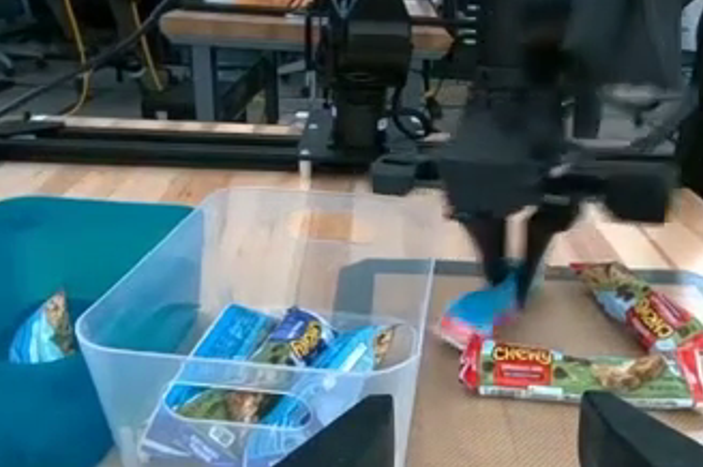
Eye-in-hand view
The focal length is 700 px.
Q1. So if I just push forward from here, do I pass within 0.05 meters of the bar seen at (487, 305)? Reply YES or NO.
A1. NO.

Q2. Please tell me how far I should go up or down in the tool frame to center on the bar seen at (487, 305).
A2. Down by 0.096 meters.

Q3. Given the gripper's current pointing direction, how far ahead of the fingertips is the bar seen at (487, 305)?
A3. 0.323 meters.

